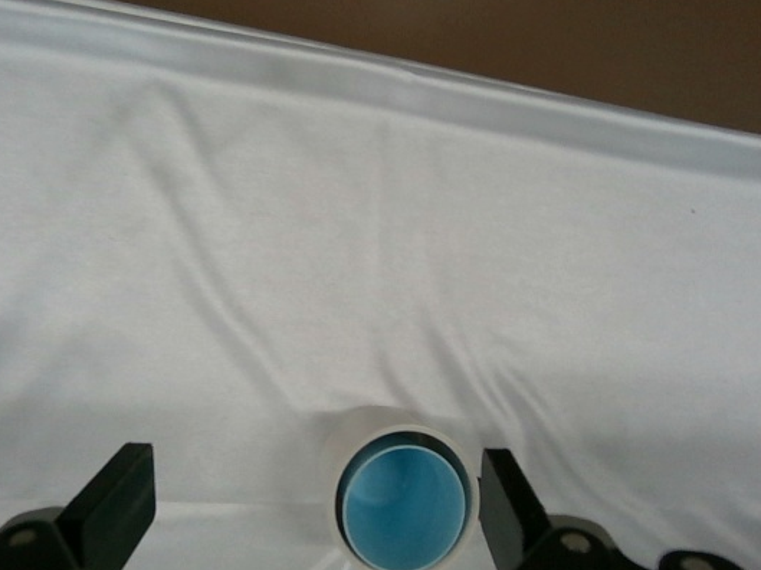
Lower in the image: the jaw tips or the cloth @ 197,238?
The jaw tips.

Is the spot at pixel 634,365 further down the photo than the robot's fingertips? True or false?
False.

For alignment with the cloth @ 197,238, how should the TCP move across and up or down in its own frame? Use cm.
10.5 cm to the left and 5.8 cm up.

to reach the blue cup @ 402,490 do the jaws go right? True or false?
True.

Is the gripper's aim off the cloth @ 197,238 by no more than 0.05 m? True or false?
False.

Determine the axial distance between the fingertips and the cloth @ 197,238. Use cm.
25.2 cm.

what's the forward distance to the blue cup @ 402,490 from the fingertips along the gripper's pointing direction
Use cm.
23.5 cm.

